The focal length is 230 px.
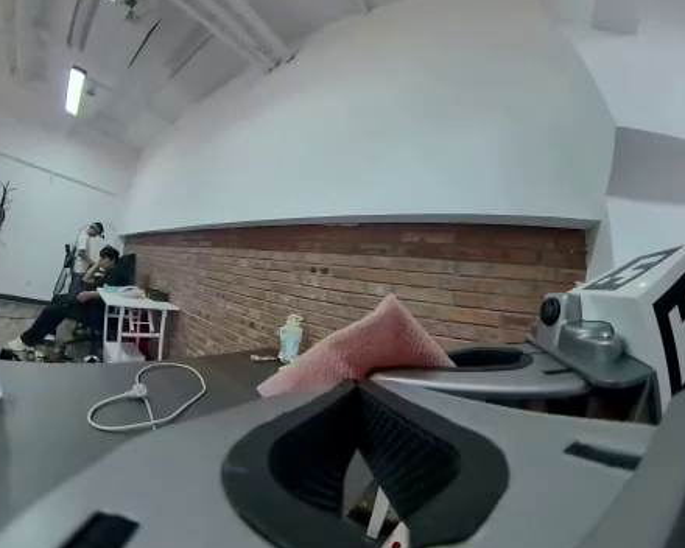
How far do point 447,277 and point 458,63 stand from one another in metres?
1.04

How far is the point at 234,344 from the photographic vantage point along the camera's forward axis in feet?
4.74

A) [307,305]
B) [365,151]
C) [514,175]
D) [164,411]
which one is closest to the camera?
[164,411]

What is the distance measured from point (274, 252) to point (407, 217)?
2.671 ft

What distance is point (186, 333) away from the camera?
5.918ft

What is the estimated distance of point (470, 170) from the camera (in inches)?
29.65

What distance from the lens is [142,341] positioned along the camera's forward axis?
2.12 metres

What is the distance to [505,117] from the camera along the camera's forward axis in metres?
0.70

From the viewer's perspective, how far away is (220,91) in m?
2.10

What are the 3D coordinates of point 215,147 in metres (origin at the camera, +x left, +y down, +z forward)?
(1.122, -1.103, 1.774)

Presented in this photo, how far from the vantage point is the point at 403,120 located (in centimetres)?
91.3

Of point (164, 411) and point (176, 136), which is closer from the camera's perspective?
point (164, 411)

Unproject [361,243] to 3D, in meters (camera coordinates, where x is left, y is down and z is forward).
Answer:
(-0.090, -0.141, 1.077)

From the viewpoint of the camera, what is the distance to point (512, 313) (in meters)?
0.74

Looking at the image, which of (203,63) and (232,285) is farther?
(203,63)

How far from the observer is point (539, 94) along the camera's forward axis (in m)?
0.63

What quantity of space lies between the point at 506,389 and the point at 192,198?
234.0 cm

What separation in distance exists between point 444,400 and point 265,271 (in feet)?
4.58

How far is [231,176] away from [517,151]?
169.0cm

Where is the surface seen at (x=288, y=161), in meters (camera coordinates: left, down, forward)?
(0.305, -0.633, 1.229)

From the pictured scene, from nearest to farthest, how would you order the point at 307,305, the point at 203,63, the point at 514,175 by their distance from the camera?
the point at 514,175
the point at 307,305
the point at 203,63

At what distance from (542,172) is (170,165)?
135.58 inches

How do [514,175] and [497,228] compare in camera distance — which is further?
[497,228]
